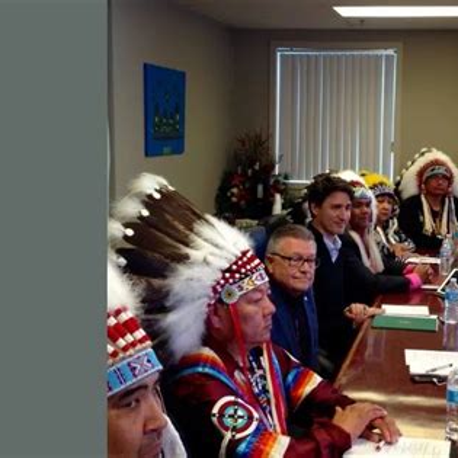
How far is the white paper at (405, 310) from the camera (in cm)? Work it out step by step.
Edge pixels: (381, 309), (429, 311)
Real size ≈ 18.5 cm
Apparent size = √((429 − 381)² + (311 − 309)²) = 48 px
Focal length ≈ 770 px
Distance = focal length × real size ÷ apparent size = 770 × 18.5 ÷ 48 = 296.8 cm
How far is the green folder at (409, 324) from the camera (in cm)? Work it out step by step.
Edge pixels: (371, 322), (438, 323)
Real size ≈ 24.2 cm
Apparent size = √((438 − 371)² + (323 − 322)²) = 67 px
Distance = focal length × real size ÷ apparent size = 770 × 24.2 ÷ 67 = 278.1 cm
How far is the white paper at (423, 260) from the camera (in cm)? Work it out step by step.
Edge pixels: (406, 259), (440, 260)
Real size ≈ 18.1 cm
Apparent size = √((440 − 406)² + (260 − 259)²) = 34 px
Distance = focal length × real size ÷ apparent size = 770 × 18.1 ÷ 34 = 409.9 cm
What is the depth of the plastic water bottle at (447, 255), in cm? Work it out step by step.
Edge pixels: (446, 234), (446, 275)
Real size ≈ 20.5 cm
Apparent size = 275 − 234 = 41 px
Distance = focal length × real size ÷ apparent size = 770 × 20.5 ÷ 41 = 385.0 cm
